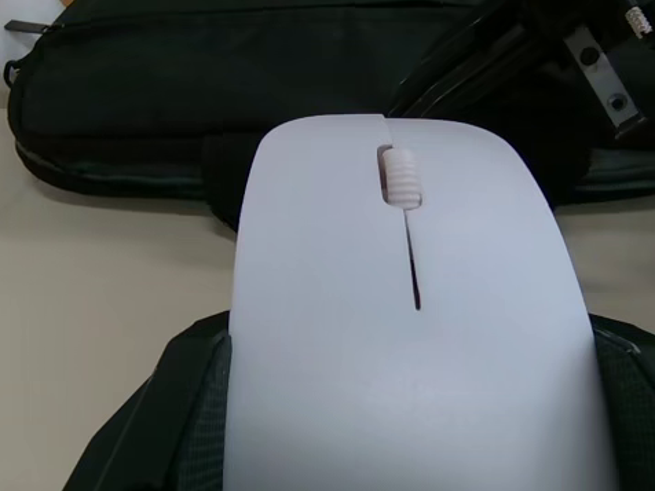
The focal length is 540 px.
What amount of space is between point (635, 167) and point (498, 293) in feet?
0.620

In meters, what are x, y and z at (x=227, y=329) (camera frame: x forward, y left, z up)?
(0.079, 0.014, -0.012)

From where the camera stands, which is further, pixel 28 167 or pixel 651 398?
pixel 28 167

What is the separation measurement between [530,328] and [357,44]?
0.217 m

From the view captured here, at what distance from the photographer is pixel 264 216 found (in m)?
0.090

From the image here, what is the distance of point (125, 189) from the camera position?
0.256m

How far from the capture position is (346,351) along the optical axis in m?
0.075

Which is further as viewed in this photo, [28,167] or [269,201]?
[28,167]

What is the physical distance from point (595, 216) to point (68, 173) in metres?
0.239

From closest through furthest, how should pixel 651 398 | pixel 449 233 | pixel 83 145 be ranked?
pixel 651 398 < pixel 449 233 < pixel 83 145

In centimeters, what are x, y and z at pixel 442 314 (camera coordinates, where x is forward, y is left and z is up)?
(7.8, -1.7, -1.0)

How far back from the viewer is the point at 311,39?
0.270 meters

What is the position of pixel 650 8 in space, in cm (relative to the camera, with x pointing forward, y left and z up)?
(14.5, -8.8, 6.5)

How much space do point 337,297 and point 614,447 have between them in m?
0.044

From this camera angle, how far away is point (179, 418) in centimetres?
6.1

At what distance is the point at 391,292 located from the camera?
8.0 centimetres

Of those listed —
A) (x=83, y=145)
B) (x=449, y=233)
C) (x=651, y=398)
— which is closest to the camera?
(x=651, y=398)

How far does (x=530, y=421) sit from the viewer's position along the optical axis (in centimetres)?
7.0

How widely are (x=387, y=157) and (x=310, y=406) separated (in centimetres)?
4.8

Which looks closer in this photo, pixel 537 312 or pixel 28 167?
pixel 537 312

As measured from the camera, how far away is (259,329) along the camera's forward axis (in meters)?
0.077

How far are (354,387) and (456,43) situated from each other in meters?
0.170

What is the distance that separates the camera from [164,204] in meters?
0.265
